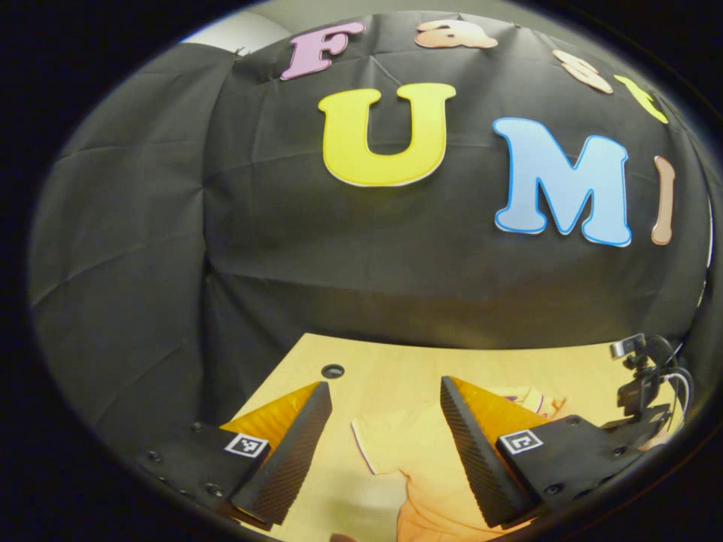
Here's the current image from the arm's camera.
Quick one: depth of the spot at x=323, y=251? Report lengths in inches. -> 25.3
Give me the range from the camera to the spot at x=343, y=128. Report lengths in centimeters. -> 55.5
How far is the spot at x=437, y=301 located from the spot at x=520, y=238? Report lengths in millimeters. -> 287
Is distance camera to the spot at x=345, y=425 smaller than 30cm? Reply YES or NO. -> NO.
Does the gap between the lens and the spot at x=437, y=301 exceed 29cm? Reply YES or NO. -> YES.
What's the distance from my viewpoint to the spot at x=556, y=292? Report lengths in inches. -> 19.5
